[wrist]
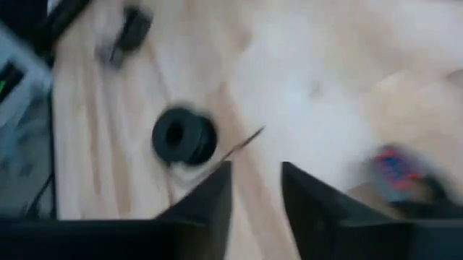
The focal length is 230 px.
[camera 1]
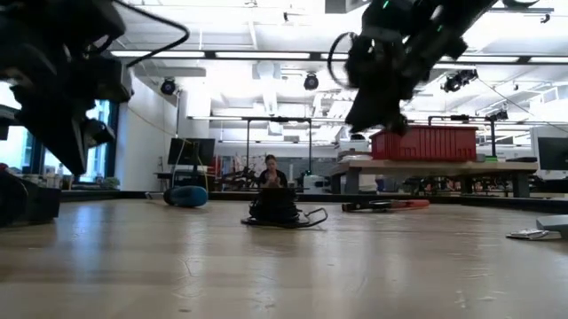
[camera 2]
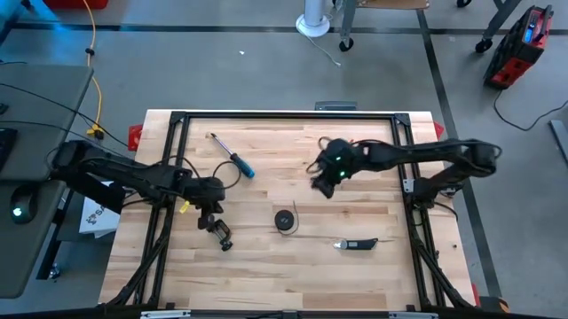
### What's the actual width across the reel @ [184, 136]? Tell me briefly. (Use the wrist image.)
Just about 71 millimeters.

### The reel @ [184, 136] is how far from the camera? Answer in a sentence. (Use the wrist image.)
It's about 240 millimeters away.

